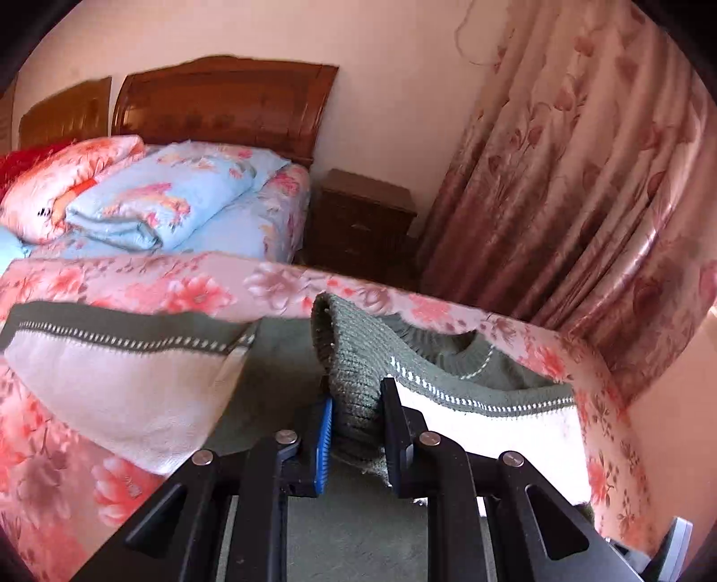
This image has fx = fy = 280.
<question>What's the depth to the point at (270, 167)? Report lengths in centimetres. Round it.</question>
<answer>105</answer>
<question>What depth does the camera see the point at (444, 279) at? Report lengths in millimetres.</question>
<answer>1209</answer>
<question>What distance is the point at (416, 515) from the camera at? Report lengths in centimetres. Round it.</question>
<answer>17</answer>
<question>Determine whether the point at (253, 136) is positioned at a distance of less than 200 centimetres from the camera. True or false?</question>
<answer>True</answer>
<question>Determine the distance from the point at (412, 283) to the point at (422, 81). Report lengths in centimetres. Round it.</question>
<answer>115</answer>
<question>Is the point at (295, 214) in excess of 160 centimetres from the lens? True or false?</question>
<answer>False</answer>
